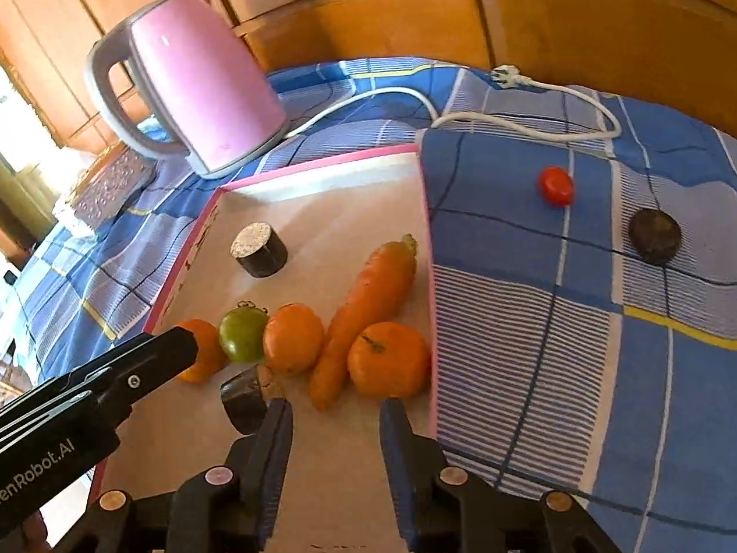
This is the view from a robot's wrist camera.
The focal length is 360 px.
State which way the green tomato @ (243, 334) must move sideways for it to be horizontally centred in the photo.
right

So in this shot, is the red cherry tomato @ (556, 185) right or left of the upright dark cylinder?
right

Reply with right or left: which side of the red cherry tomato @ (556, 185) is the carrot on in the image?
left

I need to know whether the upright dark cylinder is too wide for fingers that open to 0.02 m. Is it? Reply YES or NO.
YES.

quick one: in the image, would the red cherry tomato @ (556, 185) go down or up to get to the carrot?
down

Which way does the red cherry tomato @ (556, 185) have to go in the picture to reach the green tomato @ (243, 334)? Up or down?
down

